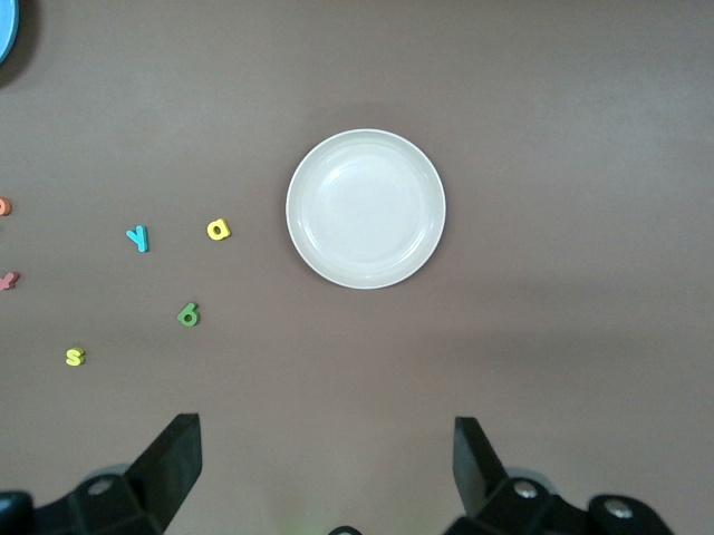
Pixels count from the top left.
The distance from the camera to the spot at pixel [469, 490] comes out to thirteen centimetres.
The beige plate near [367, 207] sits fifty-six centimetres from the camera.
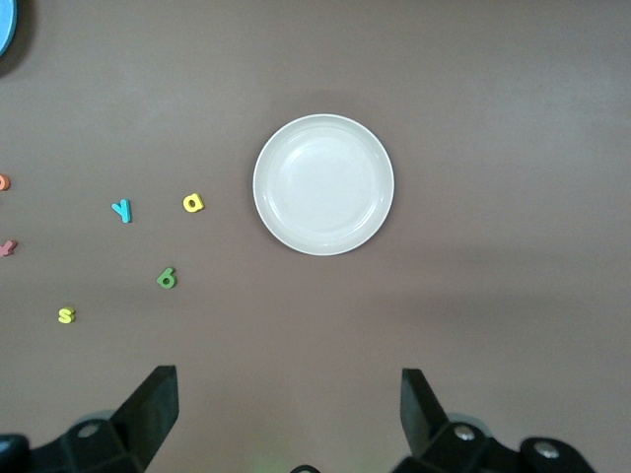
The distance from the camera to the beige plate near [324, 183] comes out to fifty-six centimetres.
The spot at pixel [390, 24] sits fifty-two centimetres from the camera.
